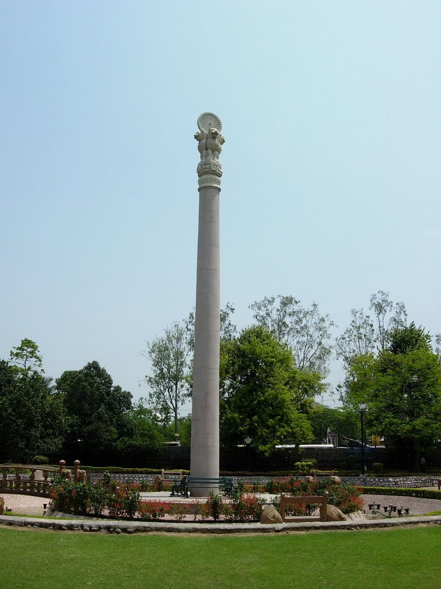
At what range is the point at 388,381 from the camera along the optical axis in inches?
1807

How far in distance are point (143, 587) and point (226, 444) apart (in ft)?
115

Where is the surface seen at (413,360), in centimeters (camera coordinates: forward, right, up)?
(4628, 1583, -543)

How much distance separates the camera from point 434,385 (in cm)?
4459

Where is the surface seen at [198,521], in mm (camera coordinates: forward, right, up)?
(15961, -608, -6416)

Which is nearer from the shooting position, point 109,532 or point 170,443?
point 109,532

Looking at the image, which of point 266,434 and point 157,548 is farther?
point 266,434

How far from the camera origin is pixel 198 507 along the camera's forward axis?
1653 centimetres

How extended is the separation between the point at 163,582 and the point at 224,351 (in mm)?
37061

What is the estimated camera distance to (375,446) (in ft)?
197

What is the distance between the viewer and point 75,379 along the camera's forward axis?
2121 inches

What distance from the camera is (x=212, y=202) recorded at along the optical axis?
84.2ft

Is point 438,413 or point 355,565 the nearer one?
point 355,565

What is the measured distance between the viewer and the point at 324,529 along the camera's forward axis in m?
14.8

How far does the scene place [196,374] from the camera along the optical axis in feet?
79.3

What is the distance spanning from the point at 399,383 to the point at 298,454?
32.8 ft

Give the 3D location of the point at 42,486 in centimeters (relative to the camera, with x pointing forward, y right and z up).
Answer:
(2466, -778, -836)

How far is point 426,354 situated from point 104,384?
29.5 meters

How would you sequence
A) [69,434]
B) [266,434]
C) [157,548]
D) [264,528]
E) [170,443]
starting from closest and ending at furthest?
1. [157,548]
2. [264,528]
3. [266,434]
4. [69,434]
5. [170,443]

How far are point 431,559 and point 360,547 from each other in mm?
1525

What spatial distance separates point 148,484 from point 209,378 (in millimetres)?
6041

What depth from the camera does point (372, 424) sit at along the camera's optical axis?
152 ft

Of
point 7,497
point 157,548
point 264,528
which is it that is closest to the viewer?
point 157,548
